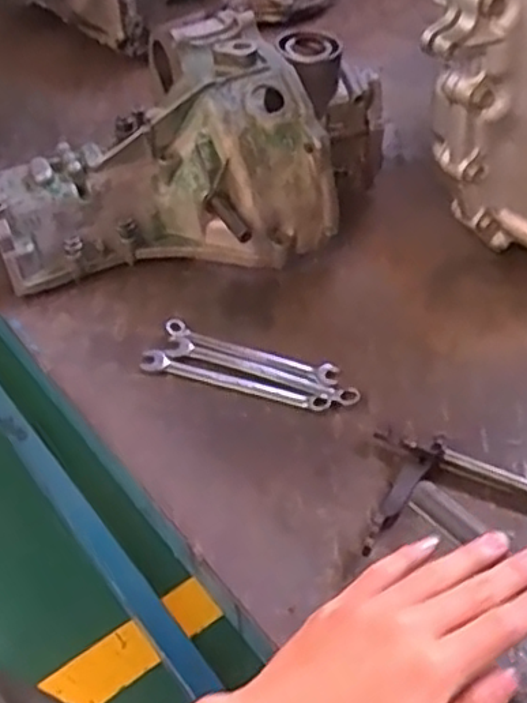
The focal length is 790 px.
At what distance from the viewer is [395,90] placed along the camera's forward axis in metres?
1.025

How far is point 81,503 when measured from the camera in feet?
3.813

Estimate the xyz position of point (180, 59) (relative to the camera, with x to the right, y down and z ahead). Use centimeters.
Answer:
(-7.9, -27.4, 74.9)

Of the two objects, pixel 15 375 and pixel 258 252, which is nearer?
pixel 258 252

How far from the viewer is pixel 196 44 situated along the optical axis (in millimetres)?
765

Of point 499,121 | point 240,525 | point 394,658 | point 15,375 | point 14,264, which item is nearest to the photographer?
point 394,658

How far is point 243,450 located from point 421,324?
203mm

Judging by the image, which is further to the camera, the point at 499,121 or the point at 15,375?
the point at 15,375

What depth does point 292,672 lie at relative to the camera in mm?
372

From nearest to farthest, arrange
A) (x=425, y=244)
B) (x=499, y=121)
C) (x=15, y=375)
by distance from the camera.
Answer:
(x=499, y=121), (x=425, y=244), (x=15, y=375)

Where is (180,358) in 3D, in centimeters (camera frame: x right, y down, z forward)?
(-7.0, 0.7, 66.1)

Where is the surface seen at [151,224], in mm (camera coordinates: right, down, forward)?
(-105, -119, 742)

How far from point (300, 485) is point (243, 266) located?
241 millimetres

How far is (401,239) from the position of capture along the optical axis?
78.1 cm

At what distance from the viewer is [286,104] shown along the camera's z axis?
2.328 feet

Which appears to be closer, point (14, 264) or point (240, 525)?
point (240, 525)

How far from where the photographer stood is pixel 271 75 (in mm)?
720

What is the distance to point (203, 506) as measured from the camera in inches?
22.17

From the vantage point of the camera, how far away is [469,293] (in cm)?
72.2

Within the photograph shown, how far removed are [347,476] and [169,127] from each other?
35.9 centimetres

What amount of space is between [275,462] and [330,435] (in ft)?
0.161

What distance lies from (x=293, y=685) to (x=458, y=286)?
17.84 inches

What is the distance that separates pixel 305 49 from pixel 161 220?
214mm
